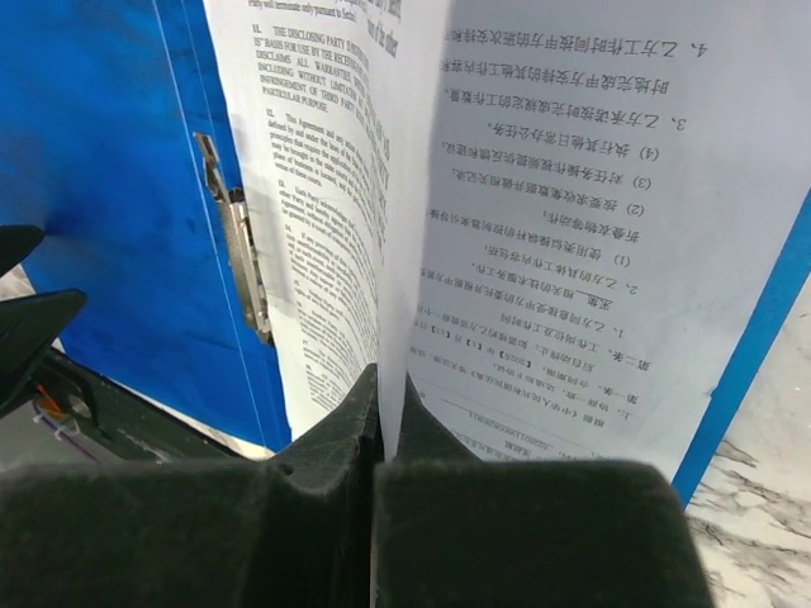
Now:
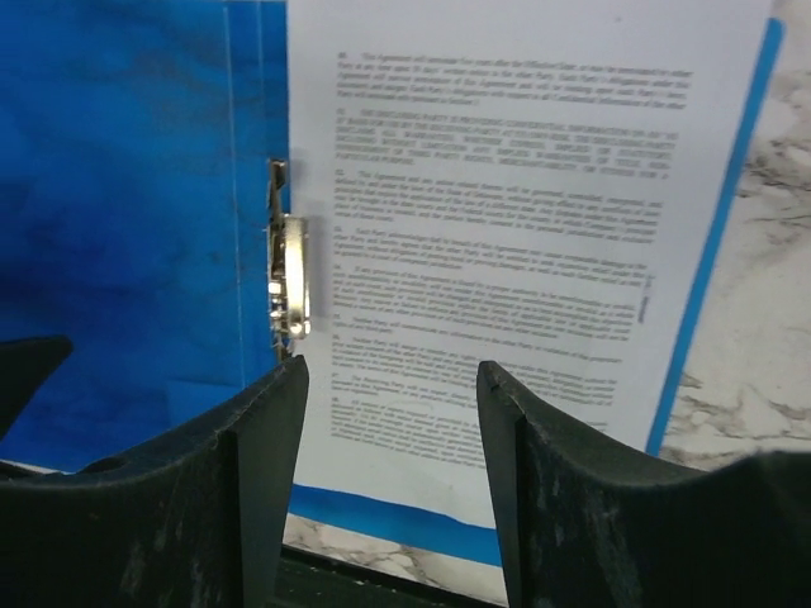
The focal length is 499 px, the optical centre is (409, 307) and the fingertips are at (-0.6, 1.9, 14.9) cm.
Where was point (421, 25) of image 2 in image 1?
out of view
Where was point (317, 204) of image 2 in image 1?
[262, 181]
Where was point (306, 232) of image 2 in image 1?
[244, 217]
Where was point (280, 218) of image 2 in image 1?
[226, 196]
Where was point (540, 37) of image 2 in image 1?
out of view
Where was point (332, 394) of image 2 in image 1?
[305, 361]
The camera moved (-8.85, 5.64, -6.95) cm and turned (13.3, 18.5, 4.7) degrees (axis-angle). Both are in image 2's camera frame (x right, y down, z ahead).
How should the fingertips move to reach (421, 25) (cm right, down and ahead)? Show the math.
Match in image 1: out of view, so can't triangulate
Estimated depth ≈ 23.4 cm
Right of the camera ≈ 0.6 cm
Down from the camera ≈ -13.4 cm
Offset = (right, down, depth) − fingertips = (0.6, -13.4, 23.4) − (-0.6, 1.9, 14.9) = (1.2, -15.3, 8.5) cm
Is that point where the fingertips would close? no
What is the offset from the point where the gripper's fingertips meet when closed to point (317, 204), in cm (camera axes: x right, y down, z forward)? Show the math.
Match in image 1: (262, 181)
Lens distortion: small
Corrected for the turn = (262, 181) rotated by (-13.3, -18.5, -4.7) degrees = (62, 311)
Parallax in x = 62 − 317 = -255 px
Pixels from centre = 62 − 409 = -347 px
Depth = (focal length × move right − pixels from centre × move ahead) ÷ parallax = (499 × (-8.85) − (-347) × (-6.95)) ÷ (-255) = (-4416.15 − 2411.65) ÷ (-255) = -6827.8 ÷ (-255) = 26.8 cm
Right of the camera = (x − centre x) × depth ÷ focal length = (317 − 409) × 26.8 ÷ 499 = -4.9 cm
Down from the camera = (y − centre y) × depth ÷ focal length = (204 − 307) × 26.8 ÷ 499 = -5.5 cm
Offset = (right, down, depth) − fingertips = (-4.9, -5.5, 26.8) − (-0.6, 1.9, 14.9) = (-4.3, -7.4, 11.9) cm
Is that point where the fingertips would close? no
